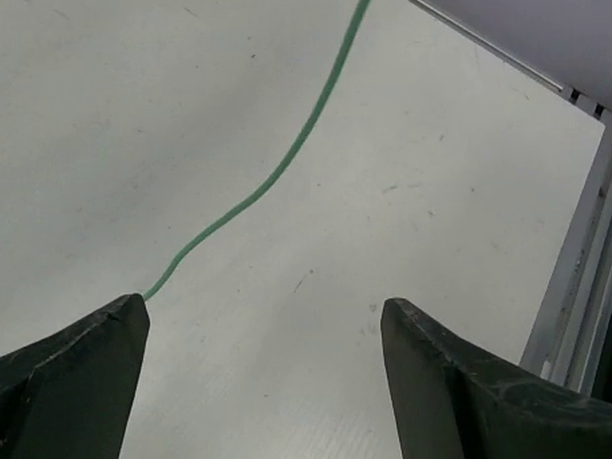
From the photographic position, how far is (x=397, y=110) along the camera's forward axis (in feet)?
1.520

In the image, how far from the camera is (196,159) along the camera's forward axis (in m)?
0.377

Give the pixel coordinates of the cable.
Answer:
[304,138]

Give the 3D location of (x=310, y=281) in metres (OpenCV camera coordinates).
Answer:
(0.002, 0.035, 0.353)

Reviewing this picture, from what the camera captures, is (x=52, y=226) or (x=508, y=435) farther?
(x=52, y=226)

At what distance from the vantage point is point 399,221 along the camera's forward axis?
0.401m

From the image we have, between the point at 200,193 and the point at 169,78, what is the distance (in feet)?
0.356

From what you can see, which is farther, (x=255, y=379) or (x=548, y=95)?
(x=548, y=95)

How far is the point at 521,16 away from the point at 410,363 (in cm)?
56.2

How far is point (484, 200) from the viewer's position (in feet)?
1.437

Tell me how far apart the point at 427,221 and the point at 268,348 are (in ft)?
0.546

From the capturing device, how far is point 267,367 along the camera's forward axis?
31.5 centimetres

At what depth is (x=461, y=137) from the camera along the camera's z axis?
46.9cm

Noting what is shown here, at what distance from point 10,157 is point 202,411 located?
20.8cm

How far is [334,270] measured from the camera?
0.362 m

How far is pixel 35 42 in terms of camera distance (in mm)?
390

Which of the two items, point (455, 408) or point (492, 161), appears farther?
point (492, 161)

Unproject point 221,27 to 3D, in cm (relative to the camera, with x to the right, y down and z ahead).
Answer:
(-7.3, -17.4, 45.5)
